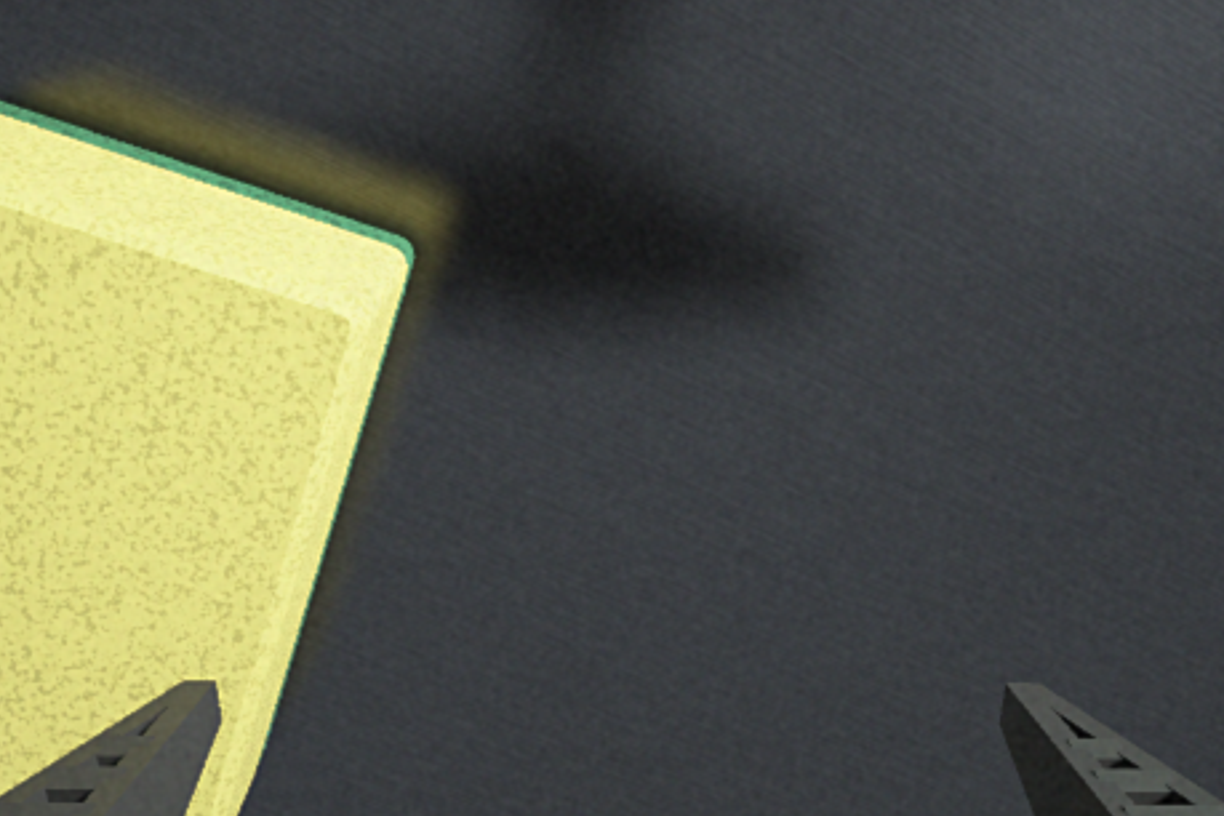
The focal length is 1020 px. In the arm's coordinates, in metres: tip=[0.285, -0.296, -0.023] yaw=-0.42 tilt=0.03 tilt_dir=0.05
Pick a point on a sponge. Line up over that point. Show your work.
Sponge: pixel (46, 460)
Going straight down, the gripper lands at: (603, 434)
Error right in the picture ≈ -0.072 m
Error up in the picture ≈ 0.013 m (measured in the arm's xy plane; from this camera angle, the point appears below the landing spot)
Picture right, in the arm's axes = (cos(yaw), sin(yaw)) = (cos(-0.42), sin(-0.42)) = (0.913, -0.408)
Picture up, in the arm's axes = (-sin(yaw), cos(yaw)) = (0.408, 0.913)
Move = error right × picture right + error up × picture up = -0.072 × (0.913, -0.408) + 0.013 × (0.408, 0.913) = (-0.060, 0.041) m
Goal = tip + move = (0.285, -0.296) + (-0.060, 0.041) = (0.225, -0.255) m
Length of the move = √((-0.060)² + 0.041²) = 0.073 m
Lined up to begin with (within 0.02 m)? 0.073 ≥ 0.02, so no
